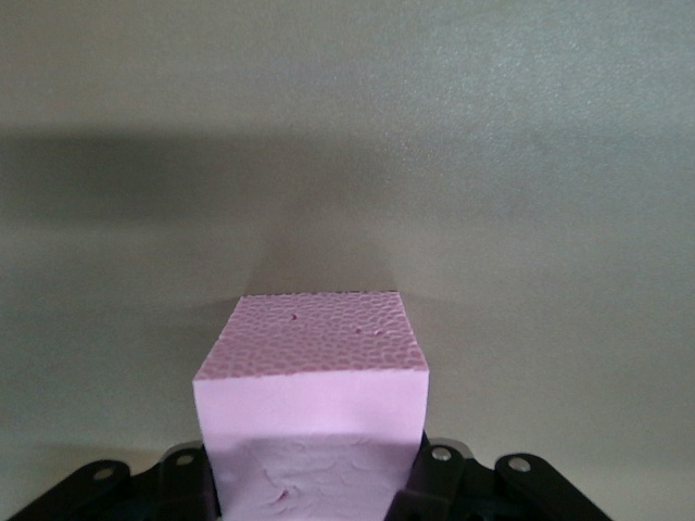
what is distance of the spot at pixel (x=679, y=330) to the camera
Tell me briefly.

The depth is 0.169 metres.

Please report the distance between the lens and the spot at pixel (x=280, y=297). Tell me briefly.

Roughly 0.157 metres from the viewpoint.

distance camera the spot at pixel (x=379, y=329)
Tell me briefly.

Roughly 0.129 metres.

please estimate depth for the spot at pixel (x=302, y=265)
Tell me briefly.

Its depth is about 0.157 metres.

